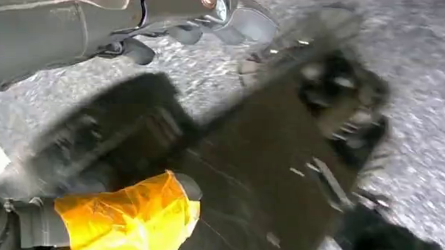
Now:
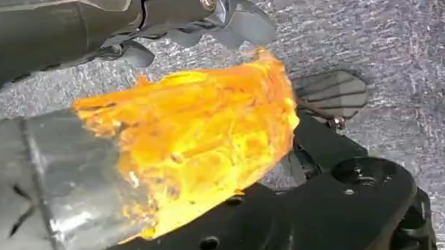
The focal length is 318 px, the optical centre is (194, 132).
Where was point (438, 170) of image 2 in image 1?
out of view
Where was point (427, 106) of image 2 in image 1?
[426, 7]
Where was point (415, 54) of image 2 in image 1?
out of view
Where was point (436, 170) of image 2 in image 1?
out of view
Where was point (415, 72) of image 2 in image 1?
out of view
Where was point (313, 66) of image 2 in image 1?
[295, 16]
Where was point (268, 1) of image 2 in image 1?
out of view
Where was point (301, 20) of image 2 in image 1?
out of view
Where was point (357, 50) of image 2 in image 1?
out of view
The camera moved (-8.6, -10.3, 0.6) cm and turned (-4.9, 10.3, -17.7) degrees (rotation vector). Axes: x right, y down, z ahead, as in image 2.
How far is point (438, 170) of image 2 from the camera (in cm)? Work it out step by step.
Match in image 1: out of view, so can't triangulate
Depth ≈ 64.3 cm
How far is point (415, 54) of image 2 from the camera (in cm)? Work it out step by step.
Match in image 1: out of view, so can't triangulate
Depth ≈ 58.5 cm
